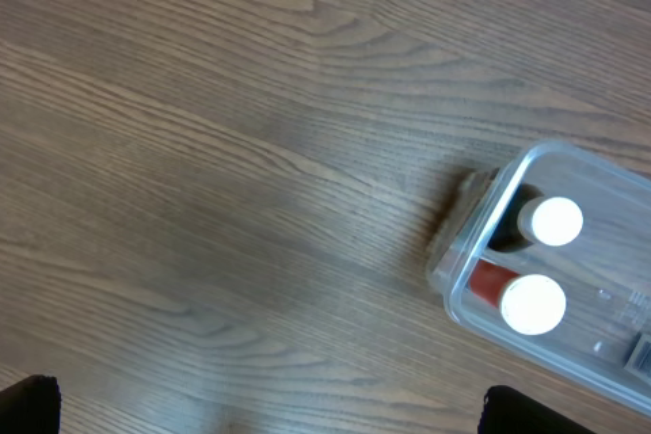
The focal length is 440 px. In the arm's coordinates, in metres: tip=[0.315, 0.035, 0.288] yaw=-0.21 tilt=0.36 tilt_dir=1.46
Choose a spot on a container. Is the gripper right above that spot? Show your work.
Container: pixel (621, 345)
Going straight down, the gripper lands at: (280, 251)
Gap right in the picture: about 0.300 m
Gap up in the picture: about -0.080 m
Picture right, in the arm's axes = (cos(yaw), sin(yaw)) = (cos(-0.21), sin(-0.21)) = (0.978, -0.208)
Picture up, in the arm's axes = (-sin(yaw), cos(yaw)) = (0.208, 0.978)
Move = gap right * picture right + gap up * picture up = 0.300 * (0.978, -0.208) + (-0.080) * (0.208, 0.978) = (0.277, -0.141) m
New position = tip + move = (0.315, 0.035) + (0.277, -0.141) = (0.592, -0.106) m
Distance to move = sqrt(0.277^2 + (-0.141)^2) = 0.311 m
Lined up (within 0.02 m)? 0.311 >= 0.02, so no
